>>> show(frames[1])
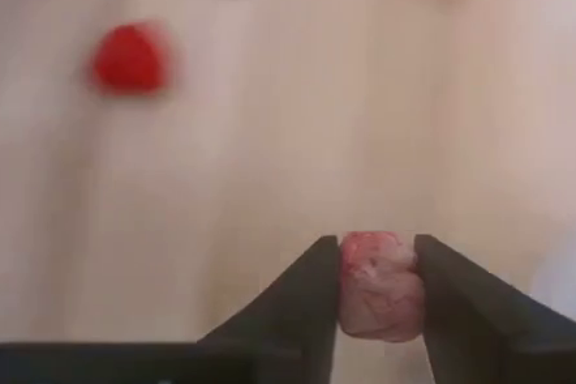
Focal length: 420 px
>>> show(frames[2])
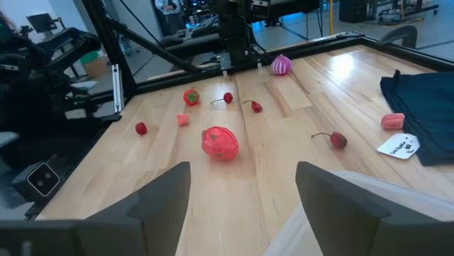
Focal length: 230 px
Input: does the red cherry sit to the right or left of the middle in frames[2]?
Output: Left.
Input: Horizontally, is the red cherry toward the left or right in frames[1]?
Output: Left.
